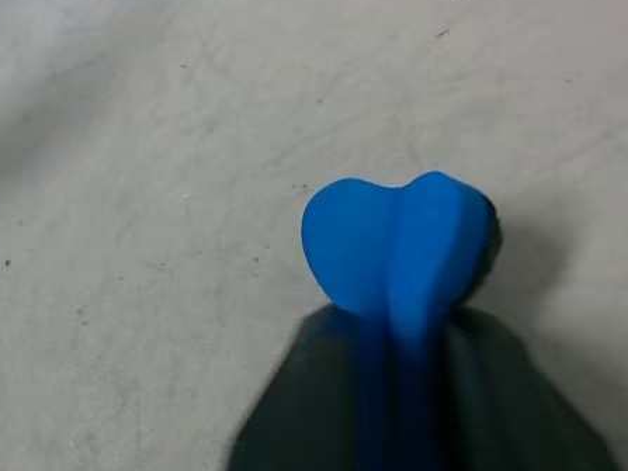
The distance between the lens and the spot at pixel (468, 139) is 12.8 cm.
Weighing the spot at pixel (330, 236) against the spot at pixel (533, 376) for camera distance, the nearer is the spot at pixel (533, 376).
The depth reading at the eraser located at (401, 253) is 8.9 cm.
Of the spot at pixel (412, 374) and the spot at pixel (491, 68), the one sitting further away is the spot at pixel (491, 68).
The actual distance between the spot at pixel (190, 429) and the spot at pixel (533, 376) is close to 7.8 cm.
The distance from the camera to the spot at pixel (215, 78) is 15.7 cm.
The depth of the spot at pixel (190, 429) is 12.0 cm.
